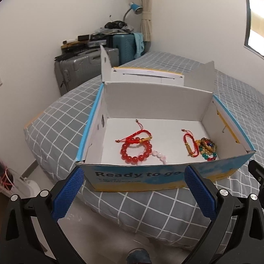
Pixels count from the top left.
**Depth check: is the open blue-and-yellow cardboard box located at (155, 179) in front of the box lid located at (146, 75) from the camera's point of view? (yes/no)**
Yes.

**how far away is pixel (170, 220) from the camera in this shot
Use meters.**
0.188 meters.

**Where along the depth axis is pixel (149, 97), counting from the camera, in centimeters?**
33.0 centimeters.

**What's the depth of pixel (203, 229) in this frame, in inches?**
6.4 inches.

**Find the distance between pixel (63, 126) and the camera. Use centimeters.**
33.7 centimeters.

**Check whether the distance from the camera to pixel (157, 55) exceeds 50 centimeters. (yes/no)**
Yes.

